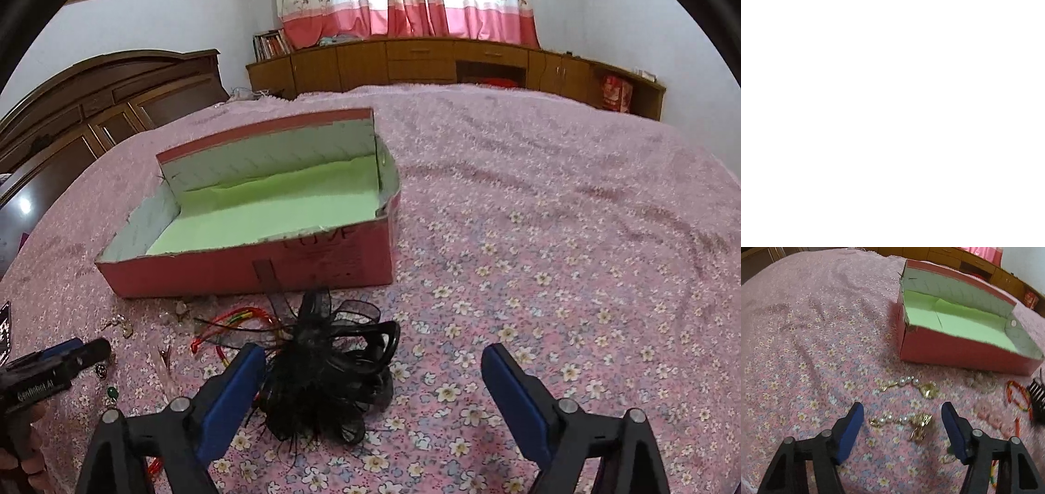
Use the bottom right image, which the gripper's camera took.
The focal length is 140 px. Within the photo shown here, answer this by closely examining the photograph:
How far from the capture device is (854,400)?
12.2 centimetres

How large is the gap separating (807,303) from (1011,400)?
1.205 feet

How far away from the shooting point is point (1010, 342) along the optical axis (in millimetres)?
213

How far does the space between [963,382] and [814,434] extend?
159 millimetres

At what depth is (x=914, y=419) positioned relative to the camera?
118 mm

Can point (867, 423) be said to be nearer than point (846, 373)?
Yes

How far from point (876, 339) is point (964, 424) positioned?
13.2cm

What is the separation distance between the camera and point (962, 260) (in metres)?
1.393

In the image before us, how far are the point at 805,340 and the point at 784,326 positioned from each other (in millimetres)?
72

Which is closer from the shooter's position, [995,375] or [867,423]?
[867,423]

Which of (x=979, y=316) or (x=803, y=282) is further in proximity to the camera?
(x=803, y=282)

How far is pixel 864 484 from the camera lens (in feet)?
0.265

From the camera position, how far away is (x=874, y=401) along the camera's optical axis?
0.124 metres

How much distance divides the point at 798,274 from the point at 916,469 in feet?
1.848

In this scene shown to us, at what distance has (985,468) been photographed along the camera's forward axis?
43 mm

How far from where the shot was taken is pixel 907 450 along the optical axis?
0.102 meters

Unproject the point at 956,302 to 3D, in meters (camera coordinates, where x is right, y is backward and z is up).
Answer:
(0.112, -0.214, 0.122)

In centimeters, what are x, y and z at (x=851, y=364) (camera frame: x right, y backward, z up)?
(-4.3, -14.2, 0.6)

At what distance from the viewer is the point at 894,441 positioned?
10.7 cm

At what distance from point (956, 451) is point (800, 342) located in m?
0.201

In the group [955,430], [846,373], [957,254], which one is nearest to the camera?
[955,430]

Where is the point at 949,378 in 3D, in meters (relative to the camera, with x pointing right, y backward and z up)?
(0.062, -0.147, -0.009)

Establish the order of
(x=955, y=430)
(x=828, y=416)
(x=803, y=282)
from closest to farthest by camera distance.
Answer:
(x=955, y=430)
(x=828, y=416)
(x=803, y=282)
